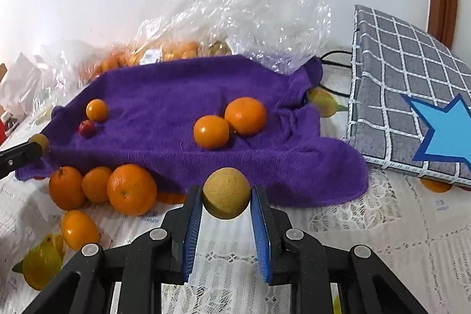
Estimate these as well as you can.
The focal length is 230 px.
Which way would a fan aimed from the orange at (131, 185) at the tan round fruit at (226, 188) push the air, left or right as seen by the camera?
right
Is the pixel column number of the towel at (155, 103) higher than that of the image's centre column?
no
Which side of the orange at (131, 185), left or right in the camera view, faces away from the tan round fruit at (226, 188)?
left
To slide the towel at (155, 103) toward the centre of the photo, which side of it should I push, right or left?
left
